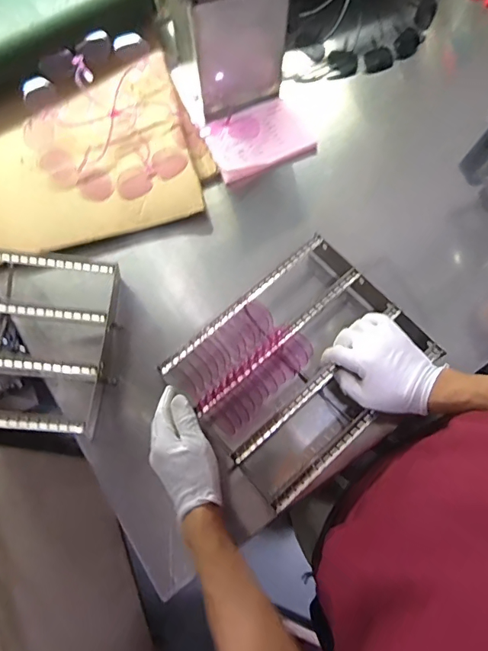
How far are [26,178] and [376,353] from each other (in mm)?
618

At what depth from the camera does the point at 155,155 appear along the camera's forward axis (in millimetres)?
753

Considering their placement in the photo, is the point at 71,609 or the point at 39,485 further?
the point at 39,485

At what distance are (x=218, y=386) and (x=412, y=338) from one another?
26.8 cm

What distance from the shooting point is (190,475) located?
1.573 ft

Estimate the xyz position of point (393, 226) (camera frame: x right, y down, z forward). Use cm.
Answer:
(48.8, -32.3, 144.2)

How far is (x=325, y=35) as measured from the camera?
0.812 m

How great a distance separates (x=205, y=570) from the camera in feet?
1.415

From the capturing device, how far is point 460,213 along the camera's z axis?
1.317m

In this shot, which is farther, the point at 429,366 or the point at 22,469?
the point at 22,469

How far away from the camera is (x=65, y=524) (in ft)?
2.904

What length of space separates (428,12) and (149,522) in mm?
1009

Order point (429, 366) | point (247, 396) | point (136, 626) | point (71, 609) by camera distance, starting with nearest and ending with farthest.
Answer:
point (429, 366) < point (247, 396) < point (71, 609) < point (136, 626)

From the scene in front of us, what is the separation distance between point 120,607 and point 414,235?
1313 mm

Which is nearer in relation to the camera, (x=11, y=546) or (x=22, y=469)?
(x=11, y=546)

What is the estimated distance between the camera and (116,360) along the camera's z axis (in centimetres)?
67.5

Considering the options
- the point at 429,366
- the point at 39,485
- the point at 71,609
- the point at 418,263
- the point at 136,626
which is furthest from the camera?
the point at 418,263

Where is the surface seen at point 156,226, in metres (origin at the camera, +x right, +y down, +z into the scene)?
(-0.140, -0.159, 0.704)

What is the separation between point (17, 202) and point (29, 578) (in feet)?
1.976

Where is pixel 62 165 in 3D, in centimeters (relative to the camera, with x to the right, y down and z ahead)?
(-30.0, -26.5, 73.1)

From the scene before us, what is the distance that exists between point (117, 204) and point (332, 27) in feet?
1.708

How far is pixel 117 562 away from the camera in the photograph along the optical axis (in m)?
1.037

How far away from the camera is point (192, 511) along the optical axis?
460 mm
